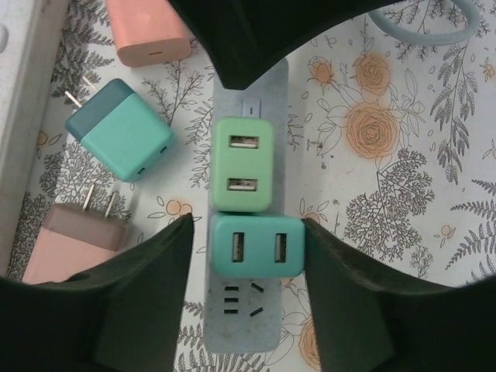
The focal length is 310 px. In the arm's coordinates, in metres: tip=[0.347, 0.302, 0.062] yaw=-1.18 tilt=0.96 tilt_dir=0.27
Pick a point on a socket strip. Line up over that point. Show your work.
Socket strip: at (243, 308)
Where the gripper would land: (246, 223)
Offset right in the image: about 0.003 m
Offset up in the image: about -0.048 m
Image right, in the arm's axes = (cos(yaw), sin(yaw)) = (cos(-1.18), sin(-1.18)) = (0.381, -0.925)
Image up, in the arm's axes = (-sin(yaw), cos(yaw)) = (0.925, 0.381)
Move = offset right * image right + offset up * image up = 0.003 * (0.381, -0.925) + (-0.048) * (0.925, 0.381) = (-0.043, -0.021) m
Target = tip + move = (0.347, 0.302) + (-0.043, -0.021) = (0.304, 0.281) m
Length of the move = sqrt((-0.043)^2 + (-0.021)^2) = 0.048 m
Already lined up (within 0.02 m)? 0.048 >= 0.02, so no
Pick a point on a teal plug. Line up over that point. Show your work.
Teal plug: at (114, 125)
Where the gripper would land: (246, 223)
Offset right in the image: about -0.068 m
Offset up in the image: about 0.052 m
Image right, in the arm's axes = (cos(yaw), sin(yaw)) = (cos(-1.18), sin(-1.18)) = (0.381, -0.925)
Image up, in the arm's axes = (-sin(yaw), cos(yaw)) = (0.925, 0.381)
Move = offset right * image right + offset up * image up = -0.068 * (0.381, -0.925) + 0.052 * (0.925, 0.381) = (0.022, 0.083) m
Target = tip + move = (0.347, 0.302) + (0.022, 0.083) = (0.369, 0.385) m
Length of the move = sqrt(0.022^2 + 0.083^2) = 0.086 m
Already lined up (within 0.02 m)? 0.086 >= 0.02, so no
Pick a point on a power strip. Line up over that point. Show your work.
Power strip: at (32, 23)
Where the gripper would land: (246, 223)
Offset right in the image: about -0.111 m
Offset up in the image: about 0.104 m
Image right, in the arm's axes = (cos(yaw), sin(yaw)) = (cos(-1.18), sin(-1.18)) = (0.381, -0.925)
Image up, in the arm's axes = (-sin(yaw), cos(yaw)) = (0.925, 0.381)
Move = offset right * image right + offset up * image up = -0.111 * (0.381, -0.925) + 0.104 * (0.925, 0.381) = (0.054, 0.142) m
Target = tip + move = (0.347, 0.302) + (0.054, 0.142) = (0.401, 0.444) m
Length of the move = sqrt(0.054^2 + 0.142^2) = 0.152 m
Already lined up (within 0.02 m)? 0.152 >= 0.02, so no
